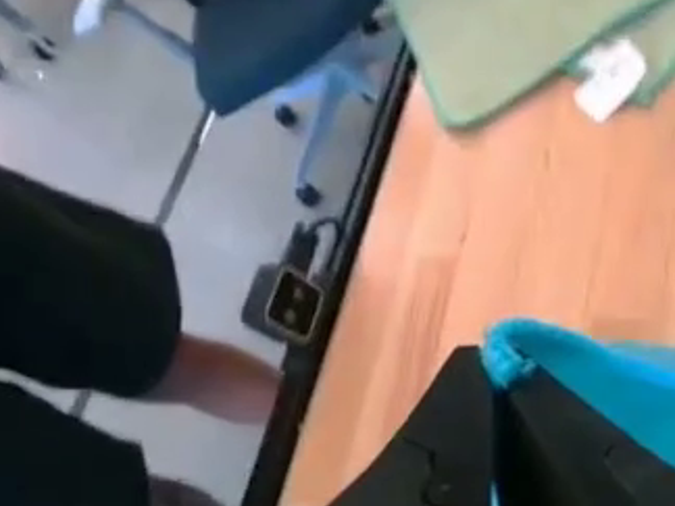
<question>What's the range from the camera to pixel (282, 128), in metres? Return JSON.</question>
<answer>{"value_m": 2.352}</answer>
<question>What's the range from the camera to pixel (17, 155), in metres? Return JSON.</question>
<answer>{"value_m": 3.720}</answer>
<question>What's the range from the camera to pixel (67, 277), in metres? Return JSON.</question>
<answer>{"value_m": 0.829}</answer>
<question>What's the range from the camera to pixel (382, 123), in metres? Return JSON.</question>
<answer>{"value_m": 0.579}</answer>
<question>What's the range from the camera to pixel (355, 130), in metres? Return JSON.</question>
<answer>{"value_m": 2.078}</answer>
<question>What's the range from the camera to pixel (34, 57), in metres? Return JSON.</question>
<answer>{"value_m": 4.337}</answer>
